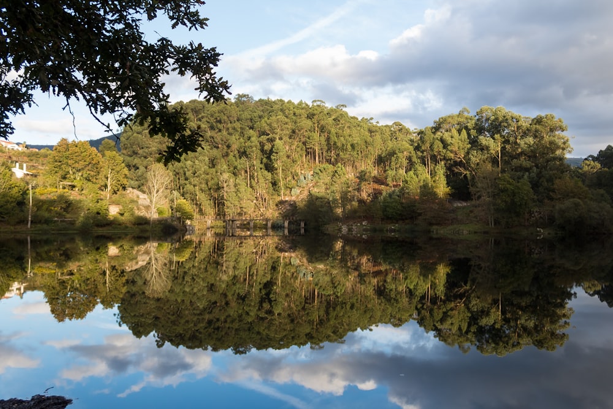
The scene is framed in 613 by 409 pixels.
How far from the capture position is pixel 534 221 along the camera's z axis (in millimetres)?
57625

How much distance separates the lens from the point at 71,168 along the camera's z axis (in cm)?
7094

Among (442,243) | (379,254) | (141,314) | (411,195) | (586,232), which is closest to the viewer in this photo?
(141,314)

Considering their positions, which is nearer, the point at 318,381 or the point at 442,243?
the point at 318,381

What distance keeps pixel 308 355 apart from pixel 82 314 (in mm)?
7246

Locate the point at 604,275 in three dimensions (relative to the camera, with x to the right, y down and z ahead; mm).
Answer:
(13740, 3255, 21031)

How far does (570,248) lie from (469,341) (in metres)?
31.0

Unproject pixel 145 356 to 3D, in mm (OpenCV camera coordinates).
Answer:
(-3270, 3090, 9258)

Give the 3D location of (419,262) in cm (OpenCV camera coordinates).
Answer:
(639, 329, 2573)

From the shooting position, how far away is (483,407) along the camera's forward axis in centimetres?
684

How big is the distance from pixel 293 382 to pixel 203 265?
17.6 m

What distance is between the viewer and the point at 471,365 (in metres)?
8.72

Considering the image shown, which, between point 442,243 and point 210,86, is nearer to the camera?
point 210,86

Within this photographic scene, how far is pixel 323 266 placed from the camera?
25422 mm

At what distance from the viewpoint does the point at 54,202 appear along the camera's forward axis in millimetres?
58469

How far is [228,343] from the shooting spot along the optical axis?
33.6 ft

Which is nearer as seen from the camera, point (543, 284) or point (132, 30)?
point (132, 30)

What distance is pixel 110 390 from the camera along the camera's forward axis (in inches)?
296

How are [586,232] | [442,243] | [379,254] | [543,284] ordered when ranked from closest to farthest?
[543,284] → [379,254] → [442,243] → [586,232]

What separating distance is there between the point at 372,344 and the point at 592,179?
239 feet

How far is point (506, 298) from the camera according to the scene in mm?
14891

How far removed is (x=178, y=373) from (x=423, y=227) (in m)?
60.1

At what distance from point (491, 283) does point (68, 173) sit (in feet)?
229
